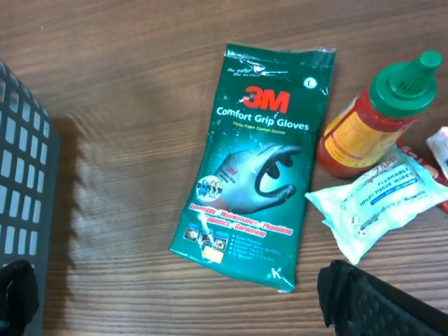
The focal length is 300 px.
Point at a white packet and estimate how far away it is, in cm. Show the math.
Location: (370, 206)
Edges: (331, 228), (422, 166)
Apparent size = sqrt((422 - 331)**2 + (228 - 166)**2) = 110 px
Physical size ~ 11.1 cm
Distance from the camera = focal length * physical size / apparent size = 300 * 11.1 / 110 = 30.3 cm
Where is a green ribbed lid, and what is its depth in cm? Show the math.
Location: (402, 90)
Edges: (399, 62), (419, 112)
Apparent size = sqrt((419 - 399)**2 + (112 - 62)**2) = 54 px
Physical size ~ 3.9 cm
Distance from the camera = focal length * physical size / apparent size = 300 * 3.9 / 54 = 21.7 cm
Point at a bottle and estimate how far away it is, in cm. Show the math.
Location: (380, 115)
Edges: (362, 91), (403, 132)
Apparent size = sqrt((403 - 362)**2 + (132 - 91)**2) = 58 px
Physical size ~ 4.5 cm
Distance from the camera = focal length * physical size / apparent size = 300 * 4.5 / 58 = 23.3 cm
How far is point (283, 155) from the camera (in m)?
0.354
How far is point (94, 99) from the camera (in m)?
0.449
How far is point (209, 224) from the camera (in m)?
0.343
